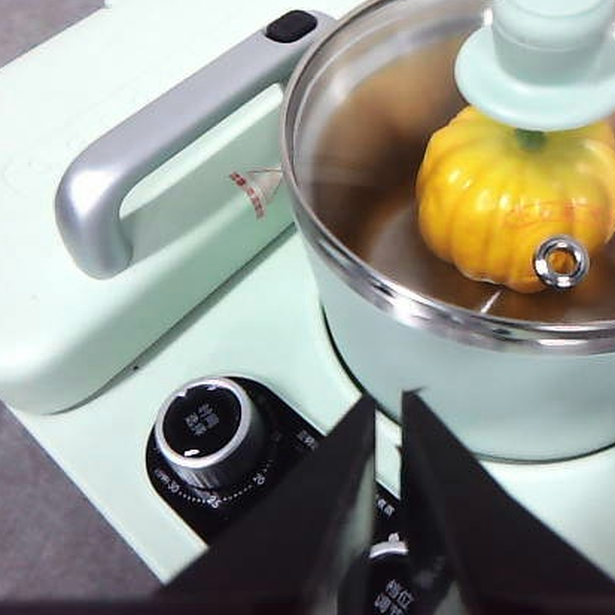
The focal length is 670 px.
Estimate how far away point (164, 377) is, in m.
0.261
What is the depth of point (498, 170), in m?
0.247
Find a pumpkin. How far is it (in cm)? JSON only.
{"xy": [501, 189], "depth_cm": 24.4}
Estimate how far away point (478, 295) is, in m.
0.273
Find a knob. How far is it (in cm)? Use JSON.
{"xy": [210, 428], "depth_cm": 22.7}
